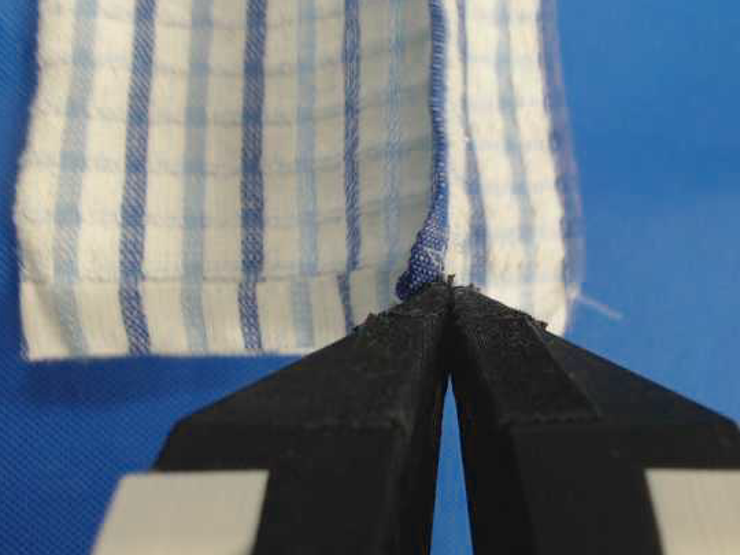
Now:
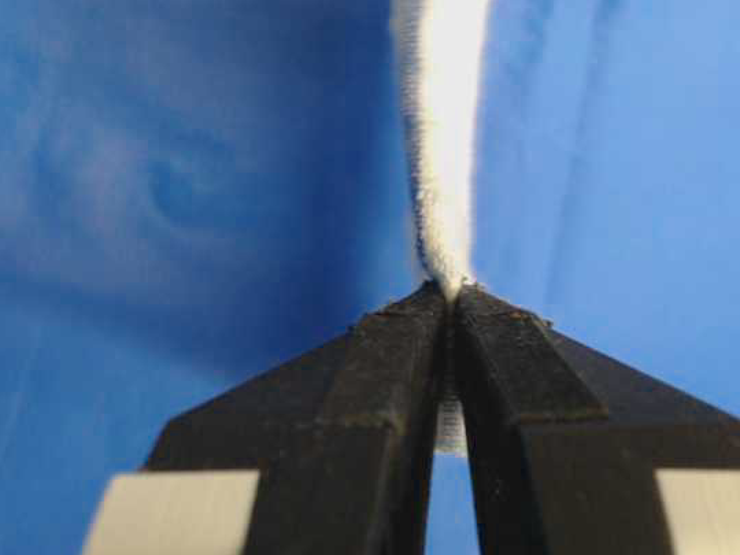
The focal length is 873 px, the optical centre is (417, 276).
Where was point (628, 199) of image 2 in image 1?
out of view
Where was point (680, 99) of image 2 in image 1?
out of view
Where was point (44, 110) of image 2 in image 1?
out of view
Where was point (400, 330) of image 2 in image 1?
on the gripper
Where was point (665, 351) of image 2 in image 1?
[587, 98]
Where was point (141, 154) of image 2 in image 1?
out of view
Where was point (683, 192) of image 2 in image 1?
out of view
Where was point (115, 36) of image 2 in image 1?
out of view
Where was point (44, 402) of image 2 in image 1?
out of view
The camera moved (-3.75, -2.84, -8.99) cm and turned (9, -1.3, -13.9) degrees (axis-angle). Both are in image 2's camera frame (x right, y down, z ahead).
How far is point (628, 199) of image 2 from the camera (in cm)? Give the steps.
Same point in image 1: out of view, so can't triangulate
Depth ≈ 35.8 cm
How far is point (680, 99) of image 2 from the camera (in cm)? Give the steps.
Same point in image 1: out of view, so can't triangulate
Depth ≈ 37.5 cm
